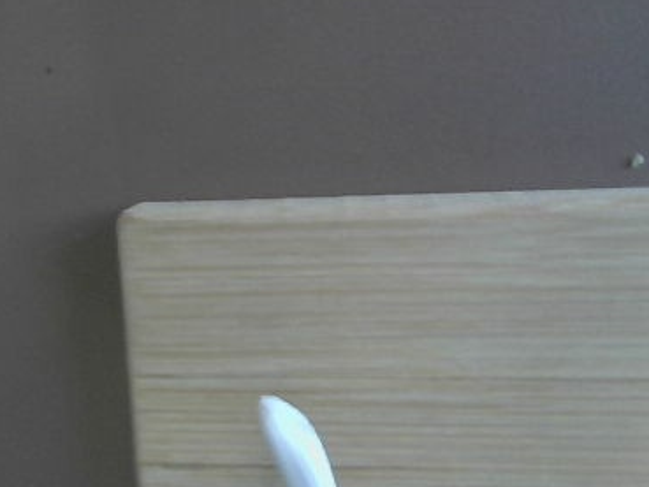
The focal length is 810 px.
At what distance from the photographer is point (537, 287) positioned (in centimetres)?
19.0

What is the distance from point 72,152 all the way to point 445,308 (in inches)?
4.02

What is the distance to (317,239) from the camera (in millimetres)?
191

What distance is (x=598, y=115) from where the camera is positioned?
19.9cm

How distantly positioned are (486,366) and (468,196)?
0.131 ft

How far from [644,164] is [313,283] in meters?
0.084

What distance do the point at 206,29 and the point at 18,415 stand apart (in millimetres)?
117

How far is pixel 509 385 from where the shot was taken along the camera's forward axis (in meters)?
0.195

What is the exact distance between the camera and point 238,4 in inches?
7.80

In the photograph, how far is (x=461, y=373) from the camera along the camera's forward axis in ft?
0.638

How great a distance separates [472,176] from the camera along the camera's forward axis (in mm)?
203

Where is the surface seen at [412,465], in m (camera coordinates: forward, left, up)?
(0.199, -0.021, -0.053)

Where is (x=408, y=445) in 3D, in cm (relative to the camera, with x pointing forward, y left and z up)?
(19.9, -2.0, -4.8)

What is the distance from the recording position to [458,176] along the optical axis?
203 mm

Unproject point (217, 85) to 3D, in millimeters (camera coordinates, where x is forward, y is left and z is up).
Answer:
(202, 27, 40)

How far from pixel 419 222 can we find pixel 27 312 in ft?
0.354

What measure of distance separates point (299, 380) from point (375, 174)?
54 millimetres

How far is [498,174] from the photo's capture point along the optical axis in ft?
0.664
